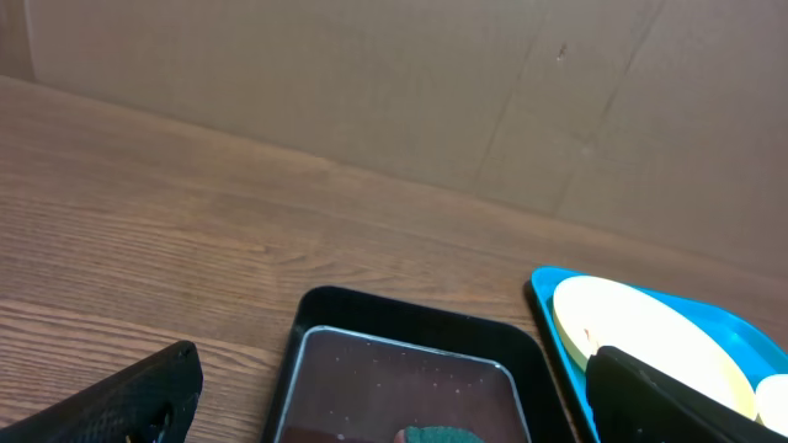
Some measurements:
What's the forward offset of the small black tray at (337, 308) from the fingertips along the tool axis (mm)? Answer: Estimated 176mm.
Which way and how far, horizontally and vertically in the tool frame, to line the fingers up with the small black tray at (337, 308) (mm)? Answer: The gripper should go 43mm to the left and 122mm down.
